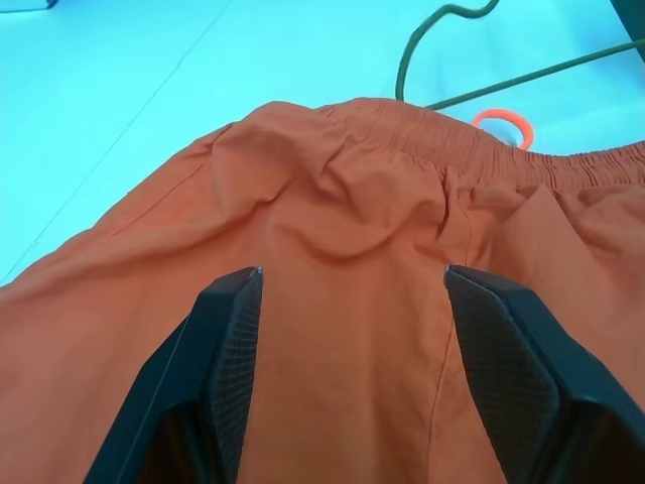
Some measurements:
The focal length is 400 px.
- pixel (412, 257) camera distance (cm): 19.7
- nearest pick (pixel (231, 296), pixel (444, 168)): pixel (231, 296)
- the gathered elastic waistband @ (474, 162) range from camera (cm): 21.4
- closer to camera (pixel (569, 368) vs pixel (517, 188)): pixel (569, 368)
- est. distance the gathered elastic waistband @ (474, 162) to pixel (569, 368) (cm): 17.1
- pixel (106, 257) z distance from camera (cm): 20.3
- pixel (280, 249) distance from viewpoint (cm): 20.3
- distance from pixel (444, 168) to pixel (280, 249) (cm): 9.7
